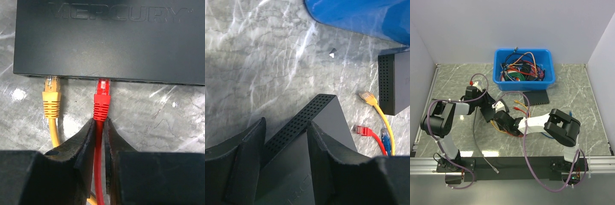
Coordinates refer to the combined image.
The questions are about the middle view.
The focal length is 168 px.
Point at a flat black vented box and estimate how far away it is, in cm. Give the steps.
Pixel: (406, 81)
Edge pixels: (402, 51), (402, 110)
Apparent size = 110 − 51 = 59 px
Actual size ≈ 9.9 cm
Distance = focal length × actual size / apparent size = 168 × 9.9 / 59 = 28.2 cm
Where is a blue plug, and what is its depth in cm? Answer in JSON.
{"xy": [385, 137], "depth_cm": 30.2}
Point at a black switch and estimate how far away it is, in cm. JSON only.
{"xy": [327, 115], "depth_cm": 17.2}
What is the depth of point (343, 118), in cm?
19.2
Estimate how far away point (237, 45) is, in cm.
13.3
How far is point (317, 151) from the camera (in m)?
0.091
